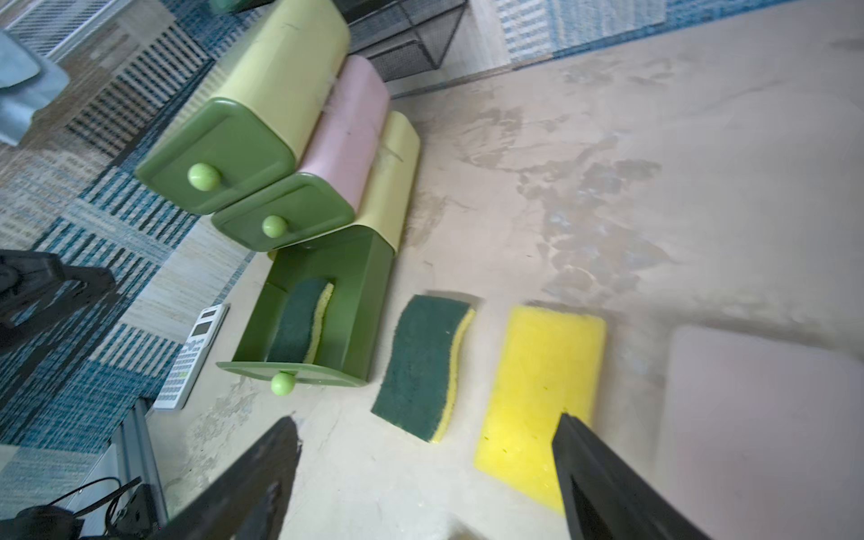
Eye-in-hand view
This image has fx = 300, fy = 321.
(1) The dark green sponge at (x=301, y=323): how far in front of the fingers, along the direction the hand points, in centimetres?
Solution: 25.4
(2) The drawer at (x=298, y=209): how far in front of the fingers, along the direction the hand points, in centimetres?
Solution: 24.9
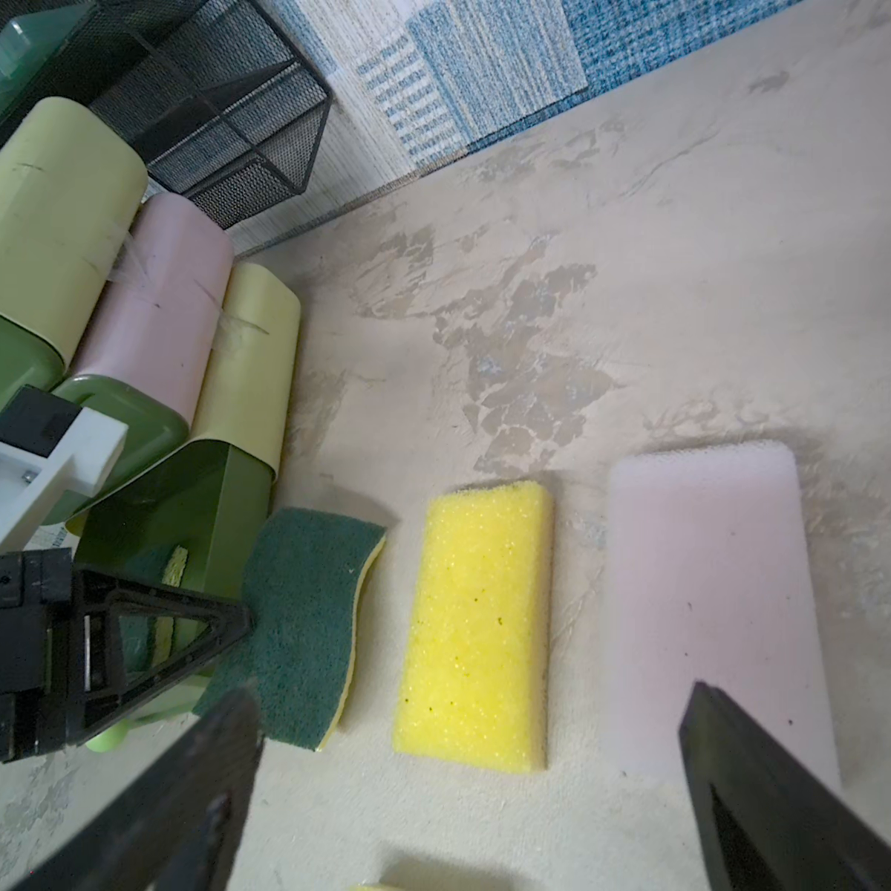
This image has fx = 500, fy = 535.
(3) The dark green sponge at (x=314, y=552): how far in front of the fingers, along the direction the hand points, in centimetres?
Solution: 18.3
